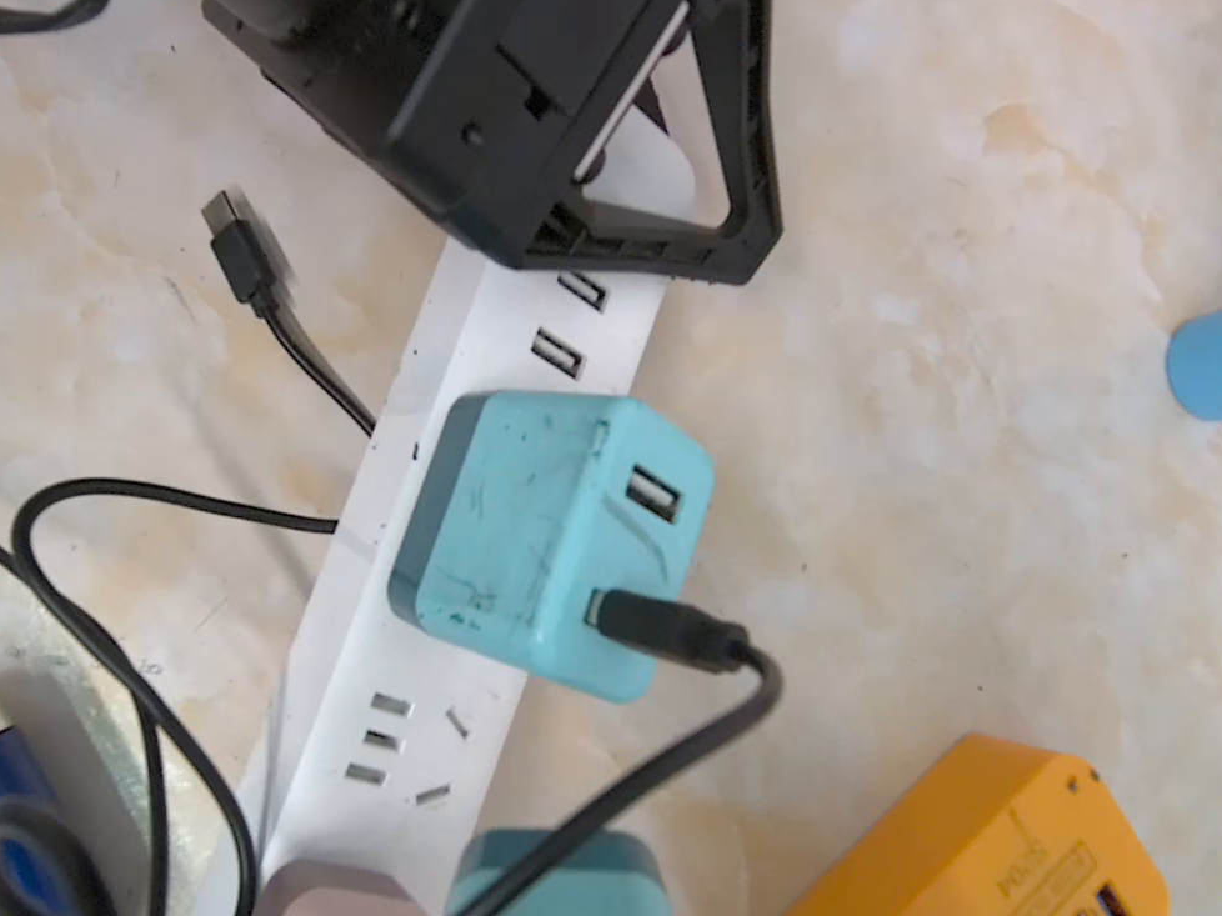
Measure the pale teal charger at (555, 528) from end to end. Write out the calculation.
Actual span ≈ 4.3 cm
Endpoints: (507, 664), (602, 397)
Span in the image = sqrt((602 - 507)^2 + (664 - 397)^2) = 283 px
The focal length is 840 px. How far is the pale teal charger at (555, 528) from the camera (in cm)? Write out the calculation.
Distance from the camera = focal length * actual span / span in the image = 840 * 4.3 / 283 = 12.8 cm
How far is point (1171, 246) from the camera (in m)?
0.257
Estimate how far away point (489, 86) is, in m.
0.119
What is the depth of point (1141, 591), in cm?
24.6
